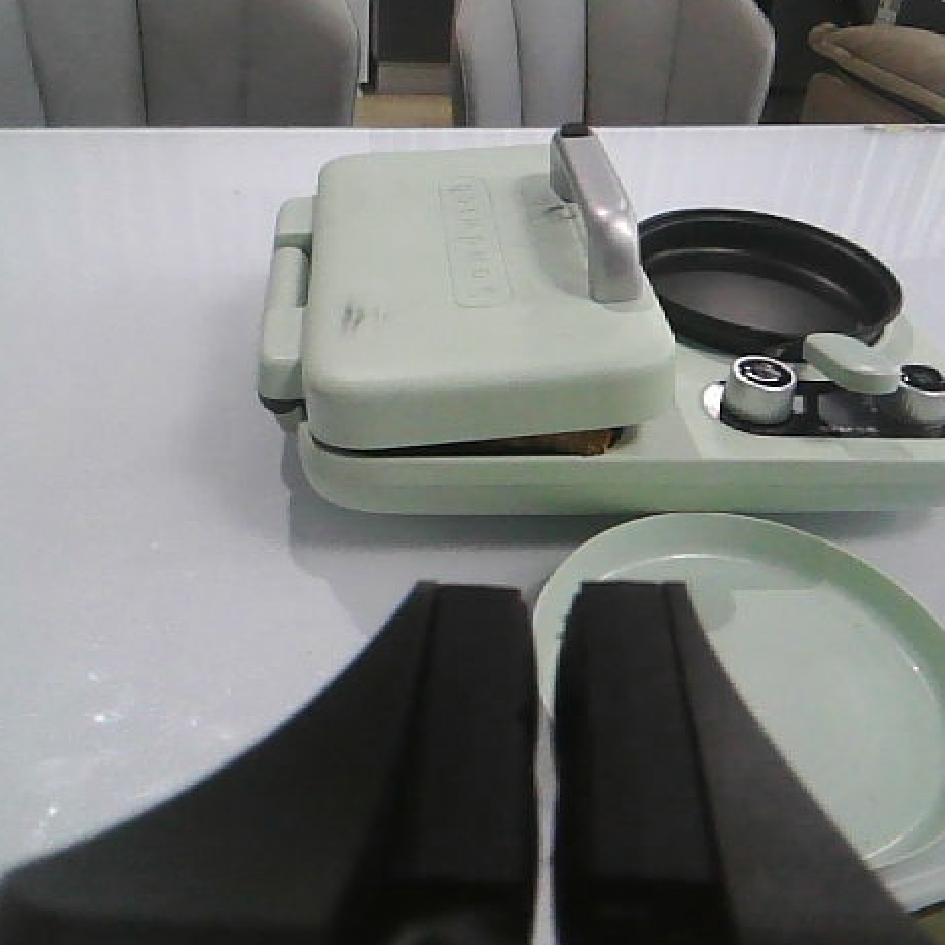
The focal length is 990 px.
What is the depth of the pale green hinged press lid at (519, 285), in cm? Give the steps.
Actual span ~ 15.2 cm
Edge pixels: (307, 306), (642, 273)
Span in pixels = sqrt((642 - 307)**2 + (306 - 273)**2) = 337 px
Distance = focal length * actual span / span in pixels = 990 * 15.2 / 337 = 44.7 cm
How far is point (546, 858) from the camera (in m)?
0.346
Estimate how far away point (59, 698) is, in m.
0.376
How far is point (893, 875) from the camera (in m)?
0.353
